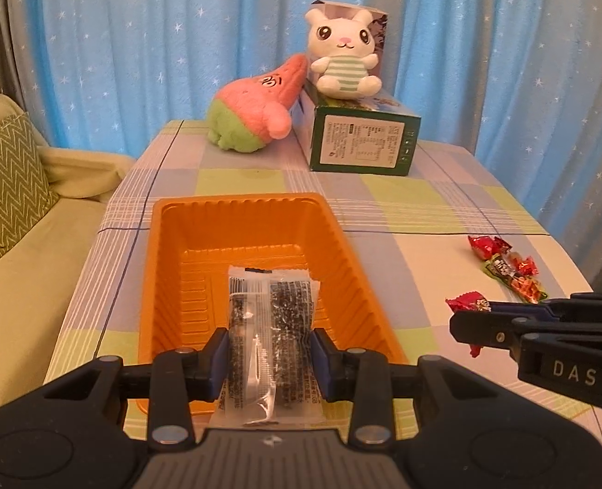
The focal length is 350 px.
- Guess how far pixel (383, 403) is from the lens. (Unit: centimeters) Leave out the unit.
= 7.2
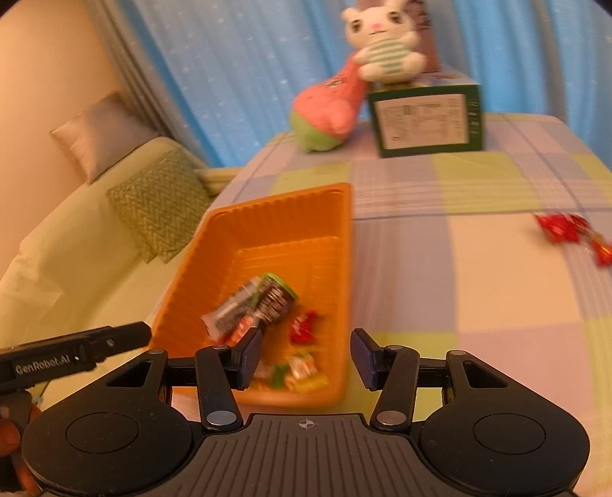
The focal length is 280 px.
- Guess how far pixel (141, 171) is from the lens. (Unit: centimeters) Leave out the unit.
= 111.9
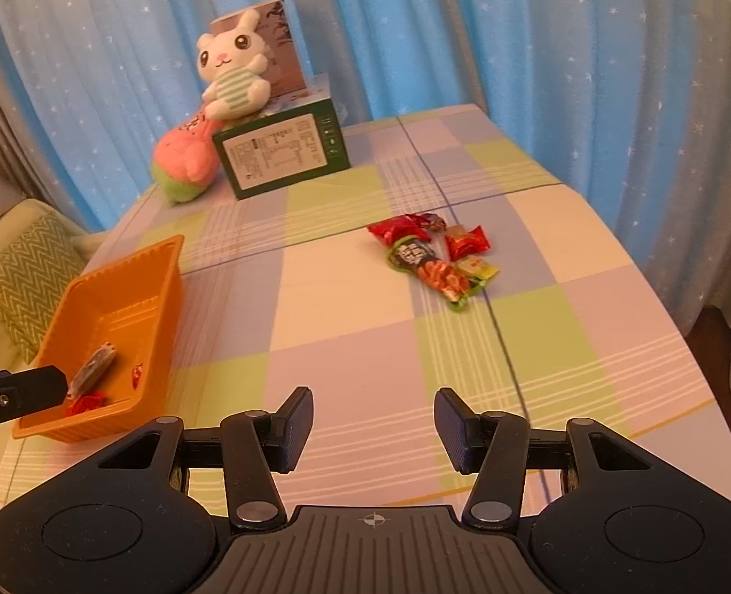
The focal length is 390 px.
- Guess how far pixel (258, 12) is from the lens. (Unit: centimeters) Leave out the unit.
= 55.2
